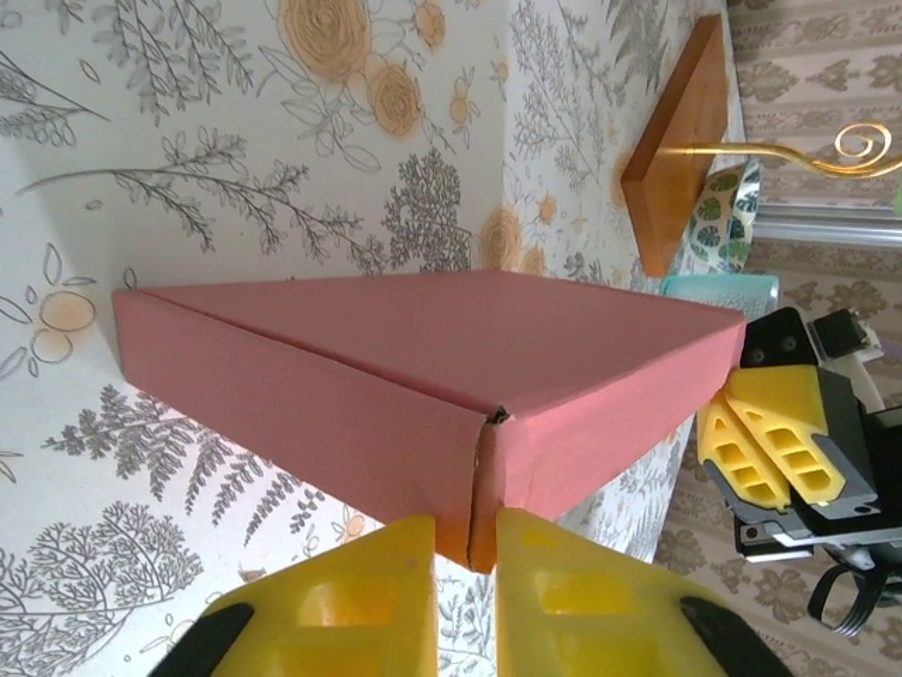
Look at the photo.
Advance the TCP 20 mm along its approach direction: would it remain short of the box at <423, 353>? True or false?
True
